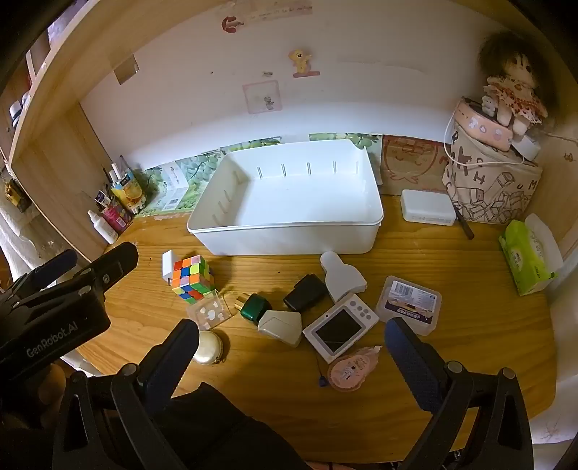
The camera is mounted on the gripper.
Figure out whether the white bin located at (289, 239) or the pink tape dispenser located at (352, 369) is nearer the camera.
pink tape dispenser

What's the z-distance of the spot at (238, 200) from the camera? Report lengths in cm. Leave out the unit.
49.0

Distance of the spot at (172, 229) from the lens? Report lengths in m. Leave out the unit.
0.489

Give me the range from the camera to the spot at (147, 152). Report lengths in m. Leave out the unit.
0.487

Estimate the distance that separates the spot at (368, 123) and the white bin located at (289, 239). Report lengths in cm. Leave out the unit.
29.4

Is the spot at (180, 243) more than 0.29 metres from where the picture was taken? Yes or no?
yes

